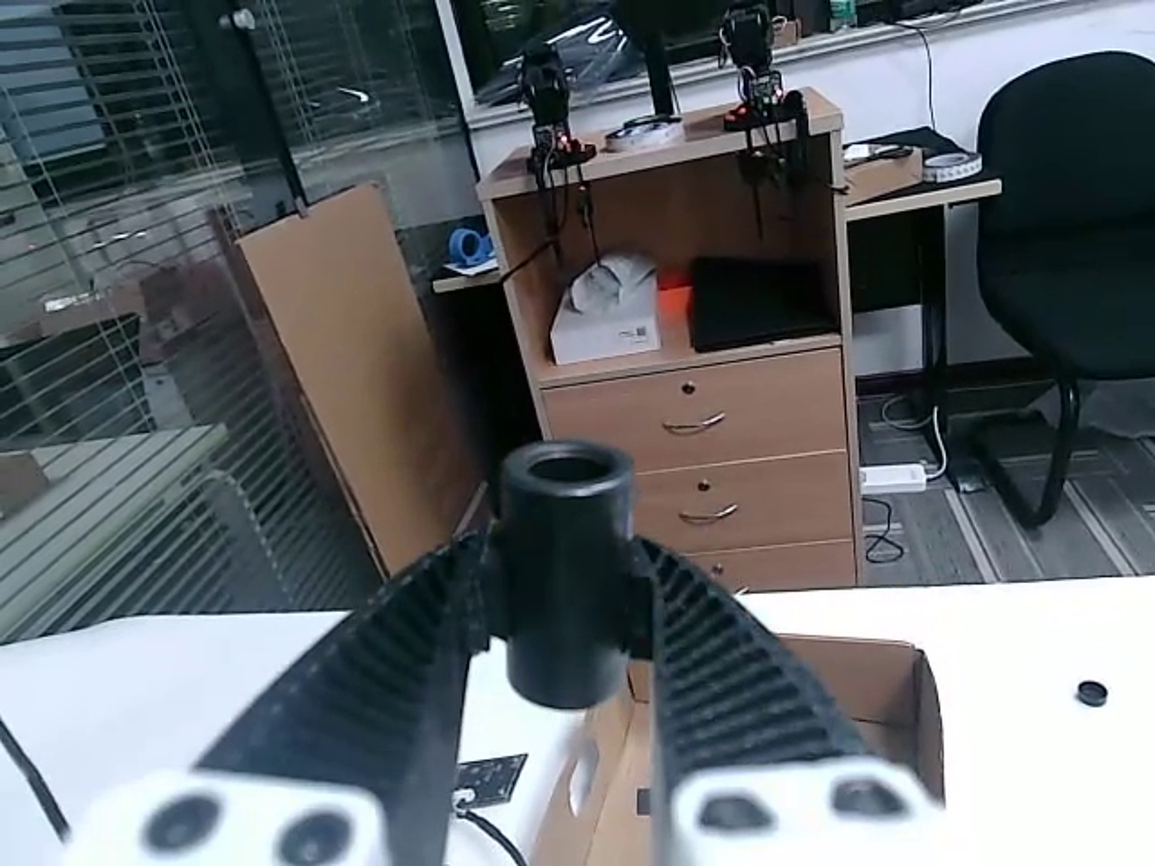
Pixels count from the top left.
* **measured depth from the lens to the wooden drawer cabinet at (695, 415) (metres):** 1.587
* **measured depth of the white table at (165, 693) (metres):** 0.695
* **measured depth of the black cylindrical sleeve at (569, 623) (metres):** 0.133
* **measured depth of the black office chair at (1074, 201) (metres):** 2.245
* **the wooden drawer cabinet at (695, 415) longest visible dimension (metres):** 0.563
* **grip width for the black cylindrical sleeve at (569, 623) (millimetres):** 20
